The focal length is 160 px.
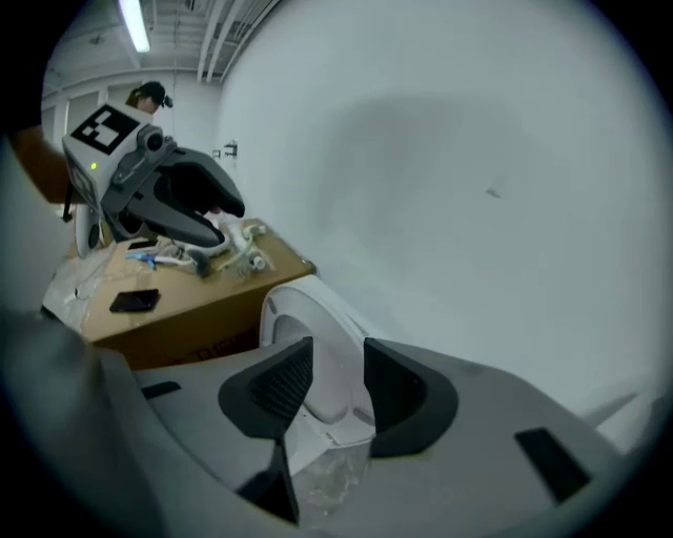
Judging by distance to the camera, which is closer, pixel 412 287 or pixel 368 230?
pixel 412 287

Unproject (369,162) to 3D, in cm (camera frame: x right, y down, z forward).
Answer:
(7.6, -25.3, 34.6)

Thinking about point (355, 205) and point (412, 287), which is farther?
point (355, 205)

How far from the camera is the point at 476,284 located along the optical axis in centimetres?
24.9

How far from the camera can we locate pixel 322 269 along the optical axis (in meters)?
0.574

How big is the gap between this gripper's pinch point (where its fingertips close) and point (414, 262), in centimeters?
29.4

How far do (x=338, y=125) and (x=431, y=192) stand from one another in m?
0.336

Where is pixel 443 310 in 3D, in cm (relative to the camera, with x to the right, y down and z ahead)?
(23.1, 10.0, 30.7)

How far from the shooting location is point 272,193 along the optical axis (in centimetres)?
71.4

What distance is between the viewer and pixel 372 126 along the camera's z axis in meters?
0.309

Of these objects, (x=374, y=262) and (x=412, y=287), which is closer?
(x=412, y=287)

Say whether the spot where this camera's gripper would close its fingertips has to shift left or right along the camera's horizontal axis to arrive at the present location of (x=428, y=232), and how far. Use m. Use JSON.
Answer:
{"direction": "right", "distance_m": 0.192}

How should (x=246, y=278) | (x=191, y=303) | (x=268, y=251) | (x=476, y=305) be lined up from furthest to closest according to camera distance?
(x=268, y=251) → (x=246, y=278) → (x=191, y=303) → (x=476, y=305)

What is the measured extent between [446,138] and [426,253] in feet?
0.781

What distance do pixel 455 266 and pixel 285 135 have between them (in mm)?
773

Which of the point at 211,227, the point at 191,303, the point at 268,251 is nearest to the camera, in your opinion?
the point at 211,227

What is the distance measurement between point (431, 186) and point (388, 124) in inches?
7.15

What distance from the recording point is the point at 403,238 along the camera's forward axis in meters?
0.340

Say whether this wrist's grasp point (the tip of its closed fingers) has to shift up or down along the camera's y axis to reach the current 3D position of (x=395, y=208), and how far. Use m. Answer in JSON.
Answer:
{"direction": "up", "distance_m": 0.181}

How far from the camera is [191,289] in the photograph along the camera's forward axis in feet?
1.217

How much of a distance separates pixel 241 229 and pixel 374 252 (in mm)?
631

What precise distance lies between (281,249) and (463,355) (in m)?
0.707

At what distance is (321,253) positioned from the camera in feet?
1.821

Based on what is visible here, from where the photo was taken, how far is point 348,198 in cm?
41.8

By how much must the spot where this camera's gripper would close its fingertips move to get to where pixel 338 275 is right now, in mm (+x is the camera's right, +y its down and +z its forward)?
(5, -19, 414)

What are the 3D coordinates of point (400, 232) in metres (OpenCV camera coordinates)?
(0.139, -0.074, 0.343)

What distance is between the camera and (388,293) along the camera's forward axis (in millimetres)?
400
